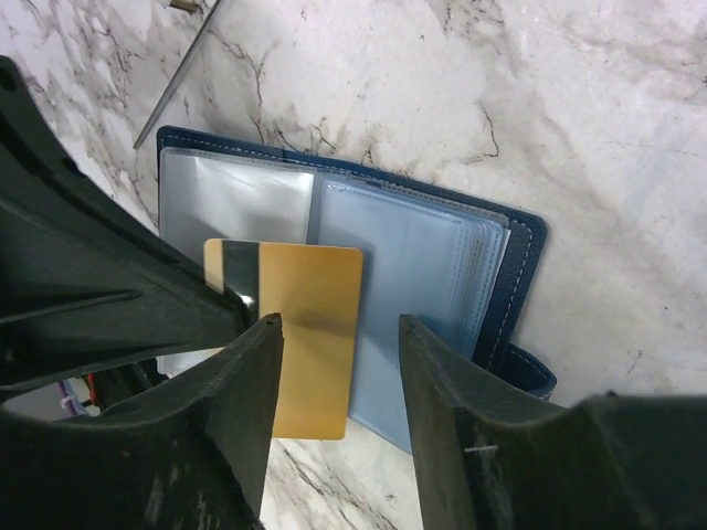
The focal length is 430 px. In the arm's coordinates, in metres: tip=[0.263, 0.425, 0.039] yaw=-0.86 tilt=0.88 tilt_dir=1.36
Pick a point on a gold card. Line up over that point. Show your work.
Gold card: pixel (315, 342)
Spot straight below the gripper: (351, 319)
Error right in the image ≈ -0.013 m
Error up in the image ≈ -0.009 m
Image right, in the arm's axes = (cos(yaw), sin(yaw)) = (cos(-0.86), sin(-0.86)) = (0.652, -0.758)
Image up, in the arm's axes = (-sin(yaw), cos(yaw)) = (0.758, 0.652)
Move = error right · image right + error up · image up = -0.013 · (0.652, -0.758) + (-0.009) · (0.758, 0.652) = (-0.015, 0.004) m
Goal = tip + move = (0.263, 0.425) + (-0.015, 0.004) = (0.248, 0.429) m
Distance to move = √((-0.015)² + 0.004²) = 0.016 m
Lined up already (within 0.02 m)? 0.016 < 0.02, so yes
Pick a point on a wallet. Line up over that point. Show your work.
Wallet: pixel (525, 254)
Spot straight below the gripper: (351, 319)
Error right in the image ≈ 0.055 m
Error up in the image ≈ 0.027 m
Image right, in the arm's axes = (cos(yaw), sin(yaw)) = (cos(-0.86), sin(-0.86)) = (0.652, -0.758)
Image up, in the arm's axes = (-sin(yaw), cos(yaw)) = (0.758, 0.652)
Move = error right · image right + error up · image up = 0.055 · (0.652, -0.758) + 0.027 · (0.758, 0.652) = (0.056, -0.024) m
Goal = tip + move = (0.263, 0.425) + (0.056, -0.024) = (0.319, 0.401) m
Distance to move = √(0.056² + (-0.024)²) = 0.061 m
Lined up already (within 0.02 m)? 0.061 ≥ 0.02, so no
